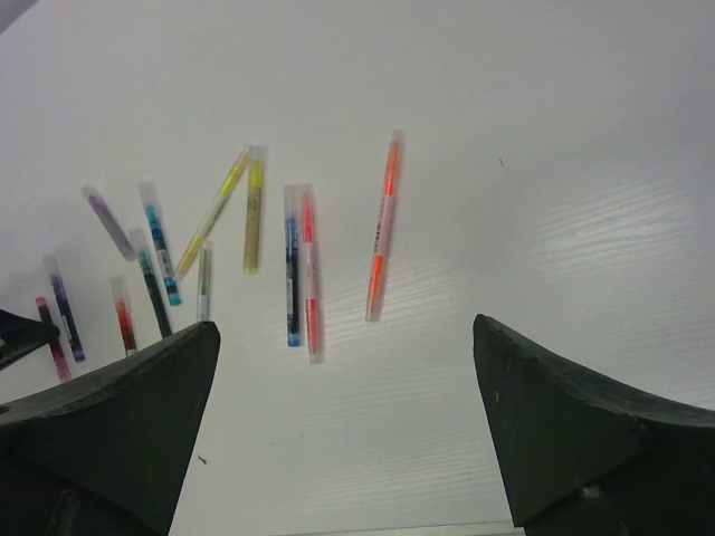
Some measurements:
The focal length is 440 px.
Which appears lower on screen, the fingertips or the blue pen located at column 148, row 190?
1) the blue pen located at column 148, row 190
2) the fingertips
2
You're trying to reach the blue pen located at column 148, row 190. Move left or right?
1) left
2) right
1
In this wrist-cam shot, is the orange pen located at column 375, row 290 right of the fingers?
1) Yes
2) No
1
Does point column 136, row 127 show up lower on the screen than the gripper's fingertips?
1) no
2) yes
1
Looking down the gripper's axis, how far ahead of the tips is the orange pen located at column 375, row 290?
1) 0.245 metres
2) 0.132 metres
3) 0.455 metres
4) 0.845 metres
2
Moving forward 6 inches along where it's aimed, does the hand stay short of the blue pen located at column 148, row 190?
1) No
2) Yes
2
